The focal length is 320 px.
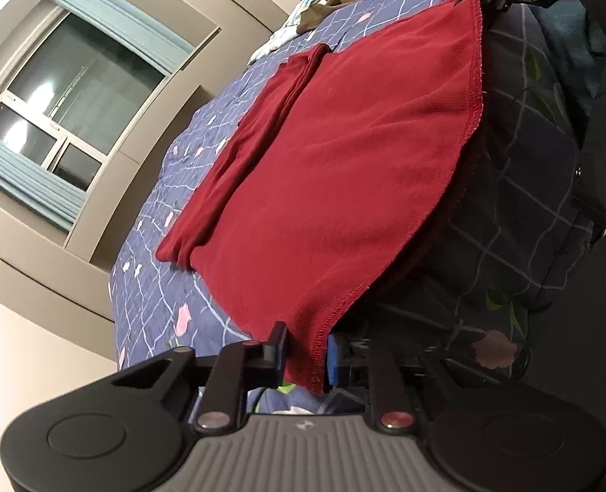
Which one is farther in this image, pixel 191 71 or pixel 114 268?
pixel 191 71

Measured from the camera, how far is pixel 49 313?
147.6 cm

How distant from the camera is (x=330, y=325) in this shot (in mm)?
141

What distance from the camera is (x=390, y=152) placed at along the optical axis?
0.199 m

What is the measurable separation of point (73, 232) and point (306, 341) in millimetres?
1996

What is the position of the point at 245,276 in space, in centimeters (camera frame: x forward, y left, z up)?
(25.6, 4.7, -2.5)

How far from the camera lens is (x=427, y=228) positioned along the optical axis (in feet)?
0.513

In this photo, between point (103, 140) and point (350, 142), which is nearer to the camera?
point (350, 142)

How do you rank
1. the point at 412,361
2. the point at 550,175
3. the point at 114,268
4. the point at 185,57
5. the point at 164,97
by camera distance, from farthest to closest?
the point at 185,57
the point at 164,97
the point at 114,268
the point at 550,175
the point at 412,361

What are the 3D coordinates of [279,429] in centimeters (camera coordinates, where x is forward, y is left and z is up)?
(5.7, 0.5, -3.8)

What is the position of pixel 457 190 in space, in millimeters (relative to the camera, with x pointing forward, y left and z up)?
(155, -85, 31)

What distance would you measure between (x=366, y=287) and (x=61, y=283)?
81.67 inches

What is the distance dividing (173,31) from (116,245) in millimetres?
1820

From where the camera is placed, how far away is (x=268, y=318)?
206 mm

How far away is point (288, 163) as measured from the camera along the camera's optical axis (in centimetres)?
32.9

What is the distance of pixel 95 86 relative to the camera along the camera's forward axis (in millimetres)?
2019

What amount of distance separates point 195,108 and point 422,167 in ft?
6.991

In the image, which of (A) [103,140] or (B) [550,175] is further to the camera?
(A) [103,140]

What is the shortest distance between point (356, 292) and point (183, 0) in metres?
2.507

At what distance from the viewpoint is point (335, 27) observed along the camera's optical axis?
553 millimetres

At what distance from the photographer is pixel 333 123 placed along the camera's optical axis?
0.299 m

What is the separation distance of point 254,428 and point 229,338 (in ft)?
0.686

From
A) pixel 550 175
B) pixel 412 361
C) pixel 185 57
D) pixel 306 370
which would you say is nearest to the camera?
pixel 412 361
